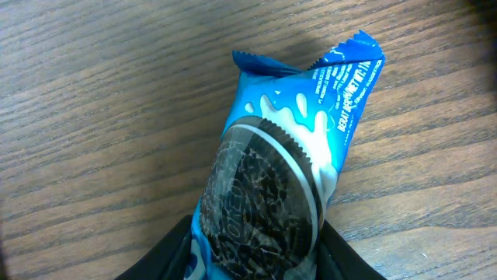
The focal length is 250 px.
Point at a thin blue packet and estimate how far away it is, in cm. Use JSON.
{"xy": [297, 108], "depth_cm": 7.5}
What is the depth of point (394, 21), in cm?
12.2
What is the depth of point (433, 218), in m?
0.103
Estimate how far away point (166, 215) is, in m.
0.114
